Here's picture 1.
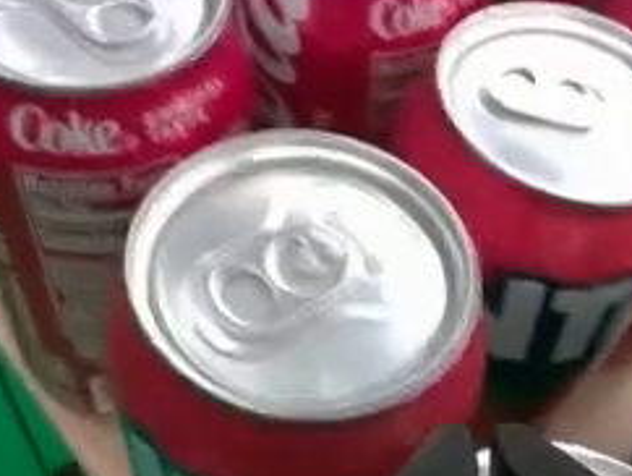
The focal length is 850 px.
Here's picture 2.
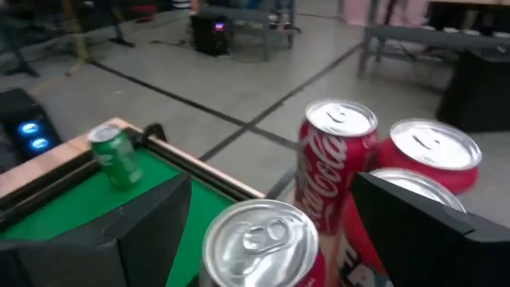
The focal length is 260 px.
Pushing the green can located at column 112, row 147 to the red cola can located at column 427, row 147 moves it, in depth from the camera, closer
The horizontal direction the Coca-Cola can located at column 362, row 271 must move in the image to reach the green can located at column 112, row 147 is left.
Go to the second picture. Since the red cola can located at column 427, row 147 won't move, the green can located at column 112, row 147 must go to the right in the image to meet it.
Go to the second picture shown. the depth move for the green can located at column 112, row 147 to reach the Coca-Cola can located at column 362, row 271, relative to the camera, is closer
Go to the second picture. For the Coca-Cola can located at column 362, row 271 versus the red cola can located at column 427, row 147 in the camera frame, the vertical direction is down.
